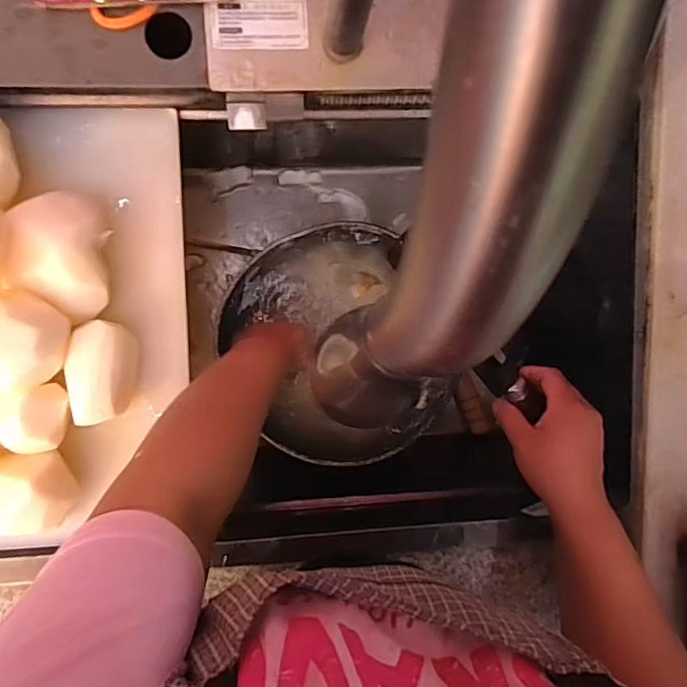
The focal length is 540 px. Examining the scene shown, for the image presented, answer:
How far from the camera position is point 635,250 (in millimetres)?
471

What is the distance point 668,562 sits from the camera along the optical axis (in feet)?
1.54

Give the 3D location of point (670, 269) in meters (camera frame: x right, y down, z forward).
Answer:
(0.277, -0.063, 0.456)

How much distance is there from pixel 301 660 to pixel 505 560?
28.3 centimetres

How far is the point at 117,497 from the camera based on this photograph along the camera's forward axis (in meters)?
0.32

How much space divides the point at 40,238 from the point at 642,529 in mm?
549

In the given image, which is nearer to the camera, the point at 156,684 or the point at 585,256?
the point at 156,684

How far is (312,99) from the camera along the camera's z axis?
17.34 inches

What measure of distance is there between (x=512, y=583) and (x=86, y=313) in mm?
429

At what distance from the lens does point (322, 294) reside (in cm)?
52.9

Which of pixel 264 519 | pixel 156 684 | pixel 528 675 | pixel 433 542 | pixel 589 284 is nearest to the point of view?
pixel 156 684

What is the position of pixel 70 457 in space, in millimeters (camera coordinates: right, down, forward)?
(-221, 92, 436)

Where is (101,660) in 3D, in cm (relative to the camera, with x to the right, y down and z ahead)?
(-10.1, 13.3, 22.6)

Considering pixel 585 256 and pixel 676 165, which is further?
pixel 585 256

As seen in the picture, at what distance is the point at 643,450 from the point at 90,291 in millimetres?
480

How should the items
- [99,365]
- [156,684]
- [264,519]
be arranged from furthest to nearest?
[264,519], [99,365], [156,684]

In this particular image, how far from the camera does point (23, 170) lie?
0.44 meters

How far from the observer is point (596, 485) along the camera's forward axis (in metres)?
0.42

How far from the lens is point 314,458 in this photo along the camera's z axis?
527 millimetres

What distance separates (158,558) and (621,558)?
1.083ft

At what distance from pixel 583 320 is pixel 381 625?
1.241 ft

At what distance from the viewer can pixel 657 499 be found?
1.536ft

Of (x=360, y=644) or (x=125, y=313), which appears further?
(x=125, y=313)
